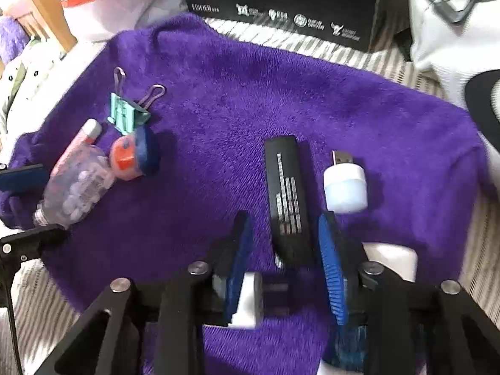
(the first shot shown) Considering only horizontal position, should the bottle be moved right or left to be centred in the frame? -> right
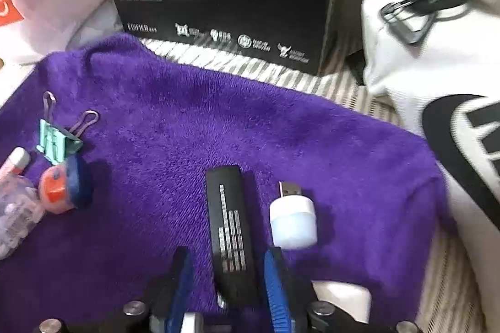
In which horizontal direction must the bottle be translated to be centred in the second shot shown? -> right
